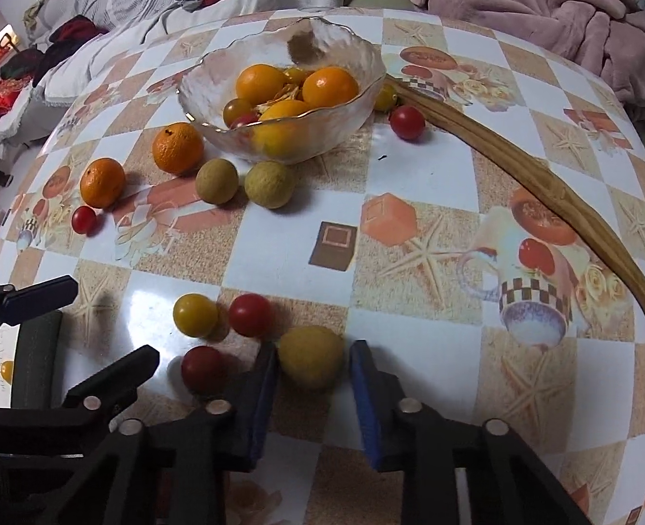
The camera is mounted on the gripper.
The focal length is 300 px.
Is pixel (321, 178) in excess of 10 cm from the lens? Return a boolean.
true
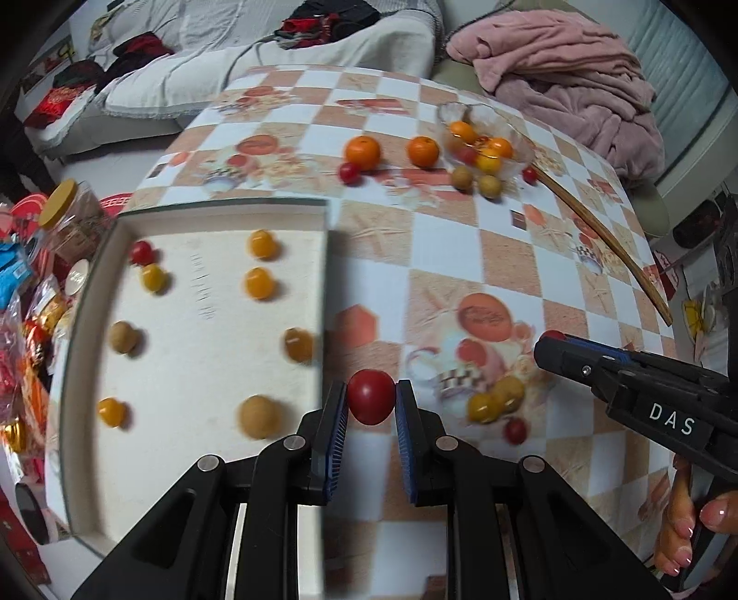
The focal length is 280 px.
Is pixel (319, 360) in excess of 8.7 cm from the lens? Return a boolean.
true
